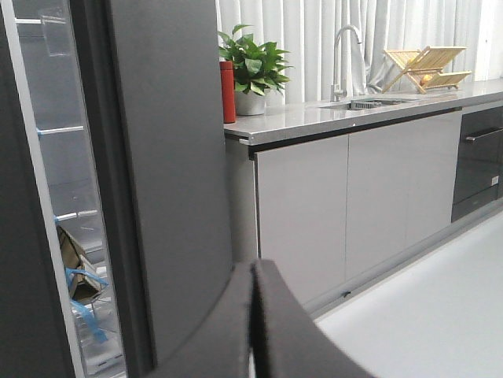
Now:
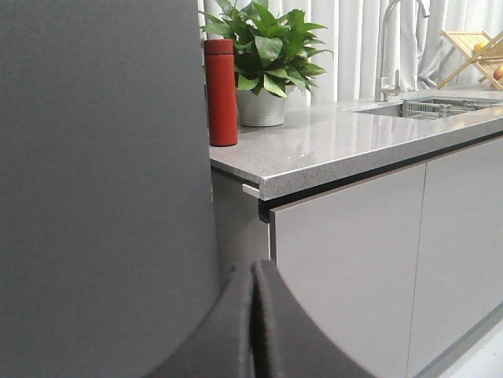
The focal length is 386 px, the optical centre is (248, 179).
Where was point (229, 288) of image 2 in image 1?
on the gripper
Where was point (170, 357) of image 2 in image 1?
on the gripper
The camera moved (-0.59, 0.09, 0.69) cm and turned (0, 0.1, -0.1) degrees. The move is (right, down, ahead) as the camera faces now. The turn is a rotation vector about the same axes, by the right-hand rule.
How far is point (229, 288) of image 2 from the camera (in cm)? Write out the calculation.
Same point in image 1: it moves with the camera, so can't triangulate
Depth by eye ≈ 9.4 cm
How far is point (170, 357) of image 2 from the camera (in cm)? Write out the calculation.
Same point in image 1: it moves with the camera, so can't triangulate
Depth by eye ≈ 6.8 cm
